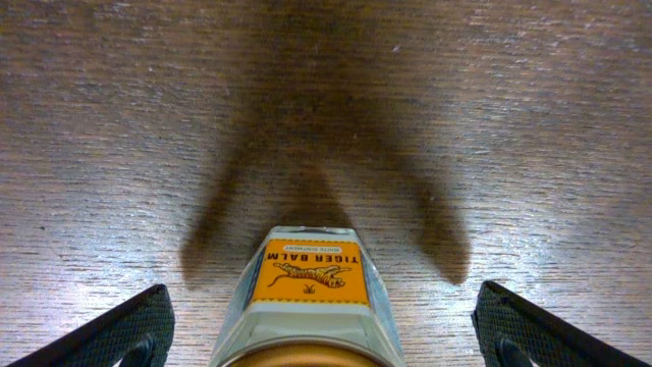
Give me the depth of pixel (85, 149). (in m) Number only. Answer: 0.089
Range to the Tiger Balm jar near (311, 280) in m? Number only. Answer: 0.071
Which sits closer to the camera, pixel (25, 44) or pixel (523, 278), in this frame? Answer: pixel (25, 44)
How far apart, point to point, are pixel (25, 44) and the Tiger Balm jar near (311, 280) in m? Number only. Answer: 0.089
how far away is pixel (355, 121) from pixel (566, 62)
(in m) Number only. Answer: 0.054
Along the viewing direction, how far away is pixel (355, 121) in m? Number only. Answer: 0.086
